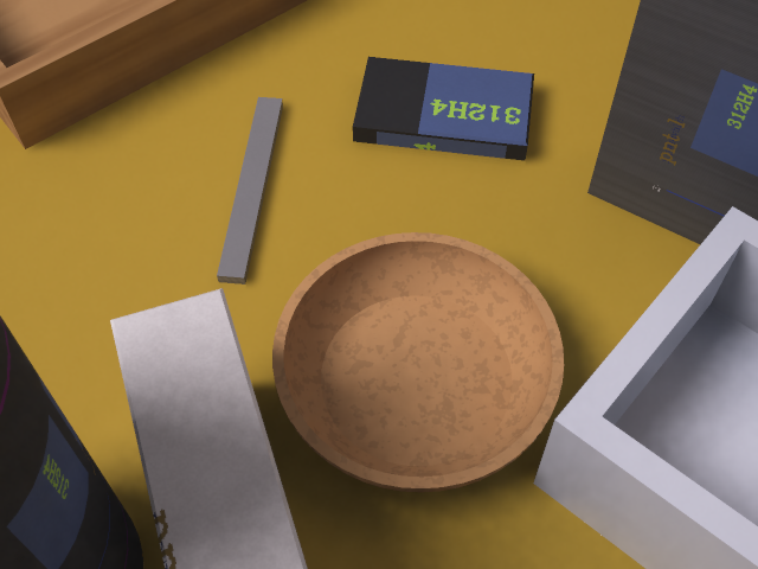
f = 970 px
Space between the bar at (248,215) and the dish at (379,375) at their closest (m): 0.024
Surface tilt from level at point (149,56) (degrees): 90
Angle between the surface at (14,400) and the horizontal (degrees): 90
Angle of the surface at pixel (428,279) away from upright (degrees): 43
